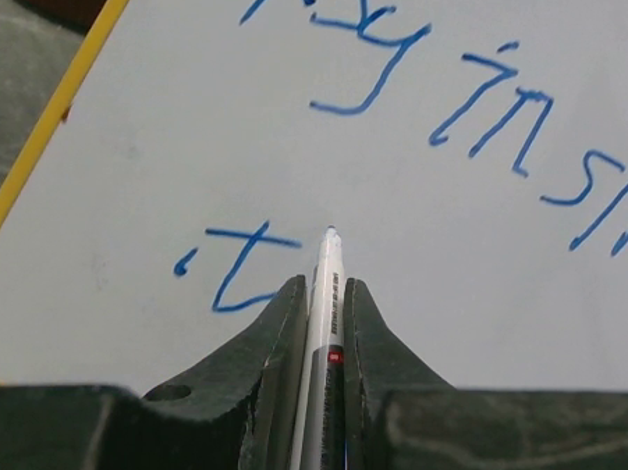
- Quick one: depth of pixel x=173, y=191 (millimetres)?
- ~204 mm
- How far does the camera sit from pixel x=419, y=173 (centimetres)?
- ~21.4 cm
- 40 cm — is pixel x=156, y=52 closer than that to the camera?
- yep
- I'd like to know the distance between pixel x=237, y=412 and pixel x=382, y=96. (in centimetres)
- ~16.7 cm
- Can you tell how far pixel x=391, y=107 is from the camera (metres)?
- ~0.211 m
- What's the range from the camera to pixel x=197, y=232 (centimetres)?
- ~20.6 cm
